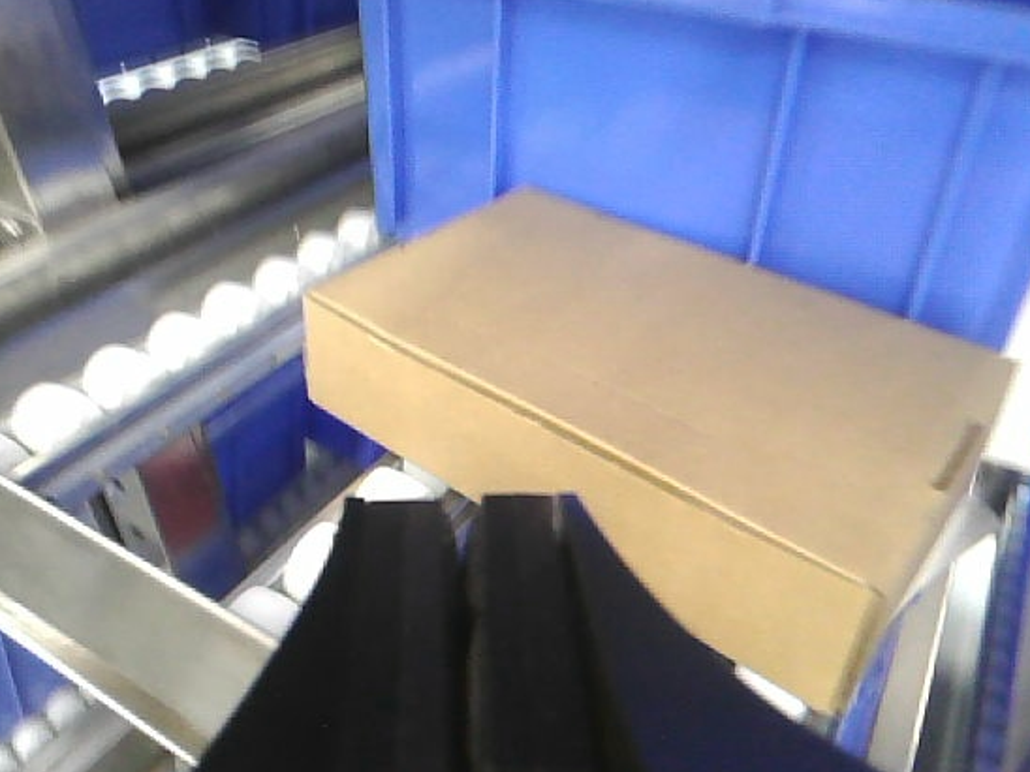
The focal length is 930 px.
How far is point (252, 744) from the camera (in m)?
0.07
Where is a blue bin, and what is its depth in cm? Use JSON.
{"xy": [795, 77], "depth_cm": 36.2}
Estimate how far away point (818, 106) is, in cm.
36.4
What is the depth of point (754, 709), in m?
0.07
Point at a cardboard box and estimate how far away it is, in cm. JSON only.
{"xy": [771, 438], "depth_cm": 30.4}
